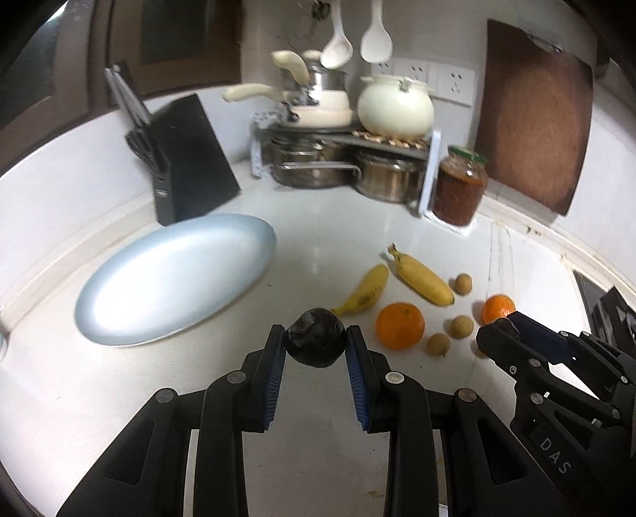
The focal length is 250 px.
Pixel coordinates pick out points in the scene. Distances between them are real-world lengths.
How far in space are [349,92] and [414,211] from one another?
0.356 m

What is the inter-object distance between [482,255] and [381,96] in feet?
1.102

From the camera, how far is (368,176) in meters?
0.458

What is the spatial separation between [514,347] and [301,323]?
0.381 feet

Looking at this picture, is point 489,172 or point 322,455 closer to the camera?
point 322,455

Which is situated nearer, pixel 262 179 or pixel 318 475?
pixel 318 475

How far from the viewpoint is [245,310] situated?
10.08 inches

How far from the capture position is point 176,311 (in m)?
0.245

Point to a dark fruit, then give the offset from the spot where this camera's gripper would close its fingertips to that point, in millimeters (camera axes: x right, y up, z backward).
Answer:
(316, 337), offset (1, 4, 22)

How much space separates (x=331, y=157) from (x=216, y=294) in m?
0.361

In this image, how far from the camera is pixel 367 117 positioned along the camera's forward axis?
395 millimetres

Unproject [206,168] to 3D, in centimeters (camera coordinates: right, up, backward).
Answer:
(-19.5, 18.4, -38.3)

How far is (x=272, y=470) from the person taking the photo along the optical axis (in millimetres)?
134

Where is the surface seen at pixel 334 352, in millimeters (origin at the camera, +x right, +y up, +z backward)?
(9, -39, -111)

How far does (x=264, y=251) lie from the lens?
31.2 centimetres

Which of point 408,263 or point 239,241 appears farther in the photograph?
point 239,241

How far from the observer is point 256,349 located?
0.721ft

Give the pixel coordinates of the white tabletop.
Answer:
(326, 239)

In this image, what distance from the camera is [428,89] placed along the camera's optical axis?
0.339 metres
